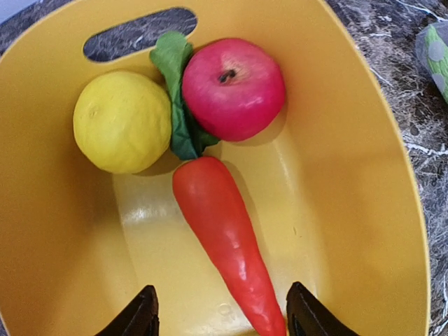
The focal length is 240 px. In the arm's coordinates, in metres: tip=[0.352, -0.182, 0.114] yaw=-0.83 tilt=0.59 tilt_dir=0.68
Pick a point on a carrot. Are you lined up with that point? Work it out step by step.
Carrot: pixel (207, 195)
Going straight down, the gripper lands at: (219, 264)
Error right in the picture ≈ -0.008 m
Error up in the picture ≈ 0.046 m
Picture right, in the arm's axes = (cos(yaw), sin(yaw)) = (cos(-0.83), sin(-0.83)) = (0.675, -0.738)
Picture up, in the arm's axes = (-sin(yaw), cos(yaw)) = (0.738, 0.675)
Move = error right × picture right + error up × picture up = -0.008 × (0.675, -0.738) + 0.046 × (0.738, 0.675) = (0.029, 0.037) m
Goal = tip + move = (0.352, -0.182) + (0.029, 0.037) = (0.381, -0.145) m
Length of the move = √(0.029² + 0.037²) = 0.047 m
Lined up (within 0.02 m)? 0.047 ≥ 0.02, so no
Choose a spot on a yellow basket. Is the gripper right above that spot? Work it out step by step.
Yellow basket: pixel (89, 234)
Going straight down, the gripper lands at: (219, 264)
Error right in the picture ≈ -0.104 m
Error up in the picture ≈ 0.017 m
Picture right, in the arm's axes = (cos(yaw), sin(yaw)) = (cos(-0.83), sin(-0.83)) = (0.675, -0.738)
Picture up, in the arm's axes = (-sin(yaw), cos(yaw)) = (0.738, 0.675)
Move = error right × picture right + error up × picture up = -0.104 × (0.675, -0.738) + 0.017 × (0.738, 0.675) = (-0.058, 0.088) m
Goal = tip + move = (0.352, -0.182) + (-0.058, 0.088) = (0.294, -0.094) m
Length of the move = √((-0.058)² + 0.088²) = 0.105 m
Lined up (within 0.02 m)? 0.105 ≥ 0.02, so no
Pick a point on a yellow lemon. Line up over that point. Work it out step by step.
Yellow lemon: pixel (122, 115)
Going straight down, the gripper lands at: (219, 264)
Error right in the picture ≈ -0.059 m
Error up in the picture ≈ 0.094 m
Picture right, in the arm's axes = (cos(yaw), sin(yaw)) = (cos(-0.83), sin(-0.83)) = (0.675, -0.738)
Picture up, in the arm's axes = (-sin(yaw), cos(yaw)) = (0.738, 0.675)
Move = error right × picture right + error up × picture up = -0.059 × (0.675, -0.738) + 0.094 × (0.738, 0.675) = (0.030, 0.107) m
Goal = tip + move = (0.352, -0.182) + (0.030, 0.107) = (0.382, -0.075) m
Length of the move = √(0.030² + 0.107²) = 0.111 m
Lined up before moving (within 0.02 m)? 0.111 ≥ 0.02, so no
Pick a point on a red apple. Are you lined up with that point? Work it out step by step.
Red apple: pixel (234, 91)
Going straight down, the gripper lands at: (219, 264)
Error right in the picture ≈ 0.009 m
Error up in the picture ≈ 0.107 m
Picture right, in the arm's axes = (cos(yaw), sin(yaw)) = (cos(-0.83), sin(-0.83)) = (0.675, -0.738)
Picture up, in the arm's axes = (-sin(yaw), cos(yaw)) = (0.738, 0.675)
Move = error right × picture right + error up × picture up = 0.009 × (0.675, -0.738) + 0.107 × (0.738, 0.675) = (0.085, 0.066) m
Goal = tip + move = (0.352, -0.182) + (0.085, 0.066) = (0.437, -0.116) m
Length of the move = √(0.085² + 0.066²) = 0.108 m
Lined up (within 0.02 m)? 0.108 ≥ 0.02, so no
